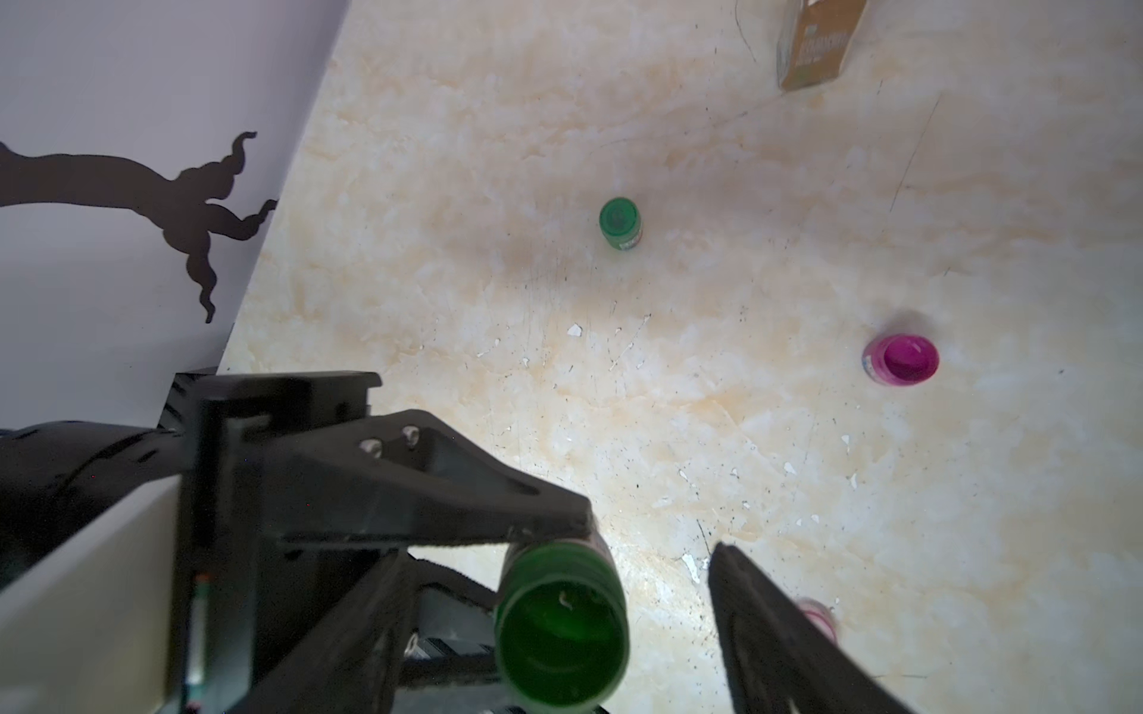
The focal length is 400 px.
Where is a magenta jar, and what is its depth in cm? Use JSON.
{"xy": [899, 358], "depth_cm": 26.8}
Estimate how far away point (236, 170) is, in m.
0.534
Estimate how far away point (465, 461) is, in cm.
13.7
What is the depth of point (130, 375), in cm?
51.4
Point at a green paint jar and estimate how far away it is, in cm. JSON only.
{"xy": [621, 221], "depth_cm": 33.1}
